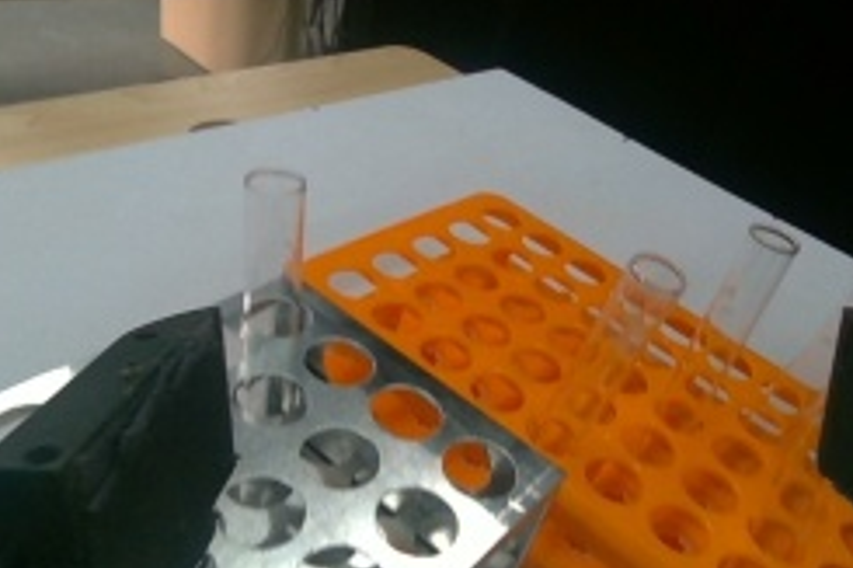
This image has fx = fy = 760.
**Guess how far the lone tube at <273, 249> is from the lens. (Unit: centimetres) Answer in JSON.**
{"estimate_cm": 19.1}

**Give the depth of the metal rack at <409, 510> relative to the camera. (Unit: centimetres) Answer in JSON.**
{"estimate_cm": 17.0}

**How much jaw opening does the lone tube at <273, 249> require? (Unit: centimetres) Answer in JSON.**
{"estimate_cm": 1.4}

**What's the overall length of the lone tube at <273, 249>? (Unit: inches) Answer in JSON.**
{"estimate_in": 1.8}

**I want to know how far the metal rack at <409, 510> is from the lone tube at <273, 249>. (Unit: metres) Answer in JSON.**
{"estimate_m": 0.074}

